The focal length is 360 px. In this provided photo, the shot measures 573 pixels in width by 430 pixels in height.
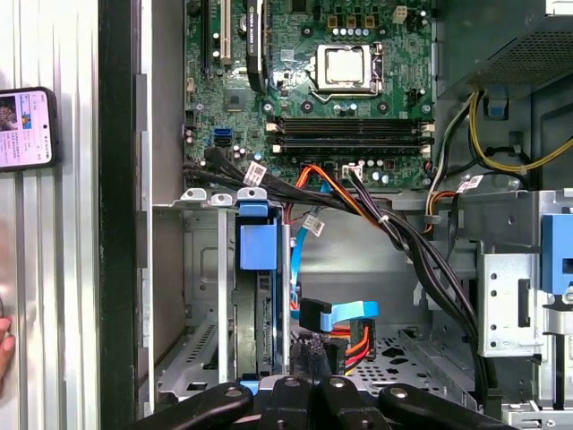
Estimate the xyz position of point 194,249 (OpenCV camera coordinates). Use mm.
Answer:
(-91, 30, 359)

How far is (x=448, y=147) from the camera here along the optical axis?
34.8 centimetres

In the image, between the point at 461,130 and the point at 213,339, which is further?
the point at 461,130

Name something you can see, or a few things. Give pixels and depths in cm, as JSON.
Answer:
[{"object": "disk", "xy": [257, 305], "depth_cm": 21.4}, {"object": "phone", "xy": [25, 127], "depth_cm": 34.7}]

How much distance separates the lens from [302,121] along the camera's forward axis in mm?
340

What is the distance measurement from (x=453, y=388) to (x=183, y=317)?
0.236 metres

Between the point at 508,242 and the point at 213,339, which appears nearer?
the point at 508,242

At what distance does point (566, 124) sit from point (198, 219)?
1.166 feet

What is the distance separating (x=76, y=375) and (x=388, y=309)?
1.087ft

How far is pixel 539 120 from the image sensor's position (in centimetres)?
35.1

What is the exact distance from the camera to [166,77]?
296 millimetres

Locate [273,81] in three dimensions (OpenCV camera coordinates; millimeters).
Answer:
(-11, -135, 344)

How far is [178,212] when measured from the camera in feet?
1.104

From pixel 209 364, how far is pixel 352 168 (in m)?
0.202

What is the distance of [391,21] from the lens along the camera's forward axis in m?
0.347

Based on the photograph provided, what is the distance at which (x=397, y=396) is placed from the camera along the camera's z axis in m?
0.106

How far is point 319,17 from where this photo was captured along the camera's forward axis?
344mm

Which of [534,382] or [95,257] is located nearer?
[534,382]
